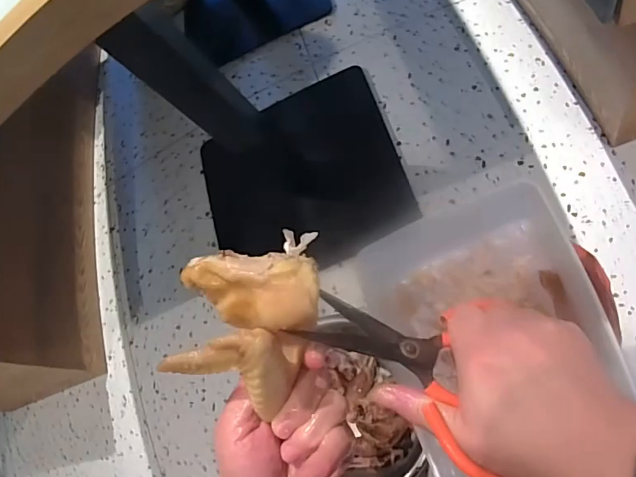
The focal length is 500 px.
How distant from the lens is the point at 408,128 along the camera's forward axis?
35.92 inches

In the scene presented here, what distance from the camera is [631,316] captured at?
67.7cm

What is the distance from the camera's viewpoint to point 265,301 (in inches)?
10.60

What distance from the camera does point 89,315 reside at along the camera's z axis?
3.427 feet

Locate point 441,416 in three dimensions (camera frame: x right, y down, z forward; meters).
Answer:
(0.069, 0.101, 0.266)

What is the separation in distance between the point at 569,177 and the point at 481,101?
21.7 cm

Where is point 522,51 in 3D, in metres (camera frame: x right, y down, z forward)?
(0.374, -0.372, 0.864)

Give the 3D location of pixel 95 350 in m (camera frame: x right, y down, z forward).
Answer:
(-0.507, 0.231, 1.029)

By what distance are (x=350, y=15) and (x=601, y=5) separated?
2.277 feet

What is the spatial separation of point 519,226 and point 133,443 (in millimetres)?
876

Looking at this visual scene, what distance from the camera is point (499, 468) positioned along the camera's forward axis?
243 millimetres

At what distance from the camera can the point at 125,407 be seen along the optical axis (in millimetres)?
986

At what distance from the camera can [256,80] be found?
1.09 meters

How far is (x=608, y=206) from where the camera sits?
735 mm

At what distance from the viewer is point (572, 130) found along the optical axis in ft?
2.61
